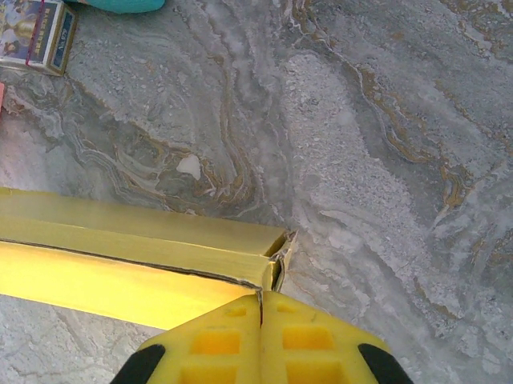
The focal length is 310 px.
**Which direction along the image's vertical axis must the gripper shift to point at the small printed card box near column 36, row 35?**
up

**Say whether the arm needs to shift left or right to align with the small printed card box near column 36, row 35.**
left

